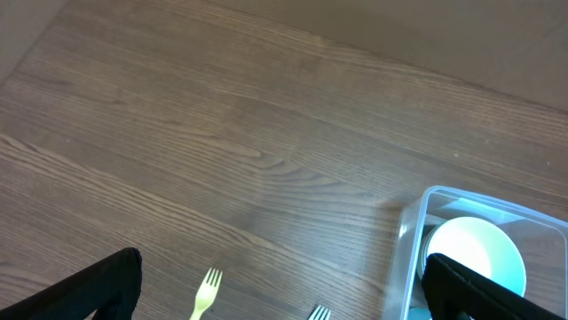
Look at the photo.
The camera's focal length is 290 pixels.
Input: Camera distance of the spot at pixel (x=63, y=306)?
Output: 6.2 cm
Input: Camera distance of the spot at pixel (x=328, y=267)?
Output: 41.4 cm
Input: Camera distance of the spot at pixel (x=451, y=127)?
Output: 48.4 cm
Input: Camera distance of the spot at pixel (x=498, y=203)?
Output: 34.8 cm
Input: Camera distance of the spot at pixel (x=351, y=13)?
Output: 46.8 cm
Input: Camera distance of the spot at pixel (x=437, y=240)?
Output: 37.2 cm
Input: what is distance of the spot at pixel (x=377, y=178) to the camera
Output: 45.6 cm
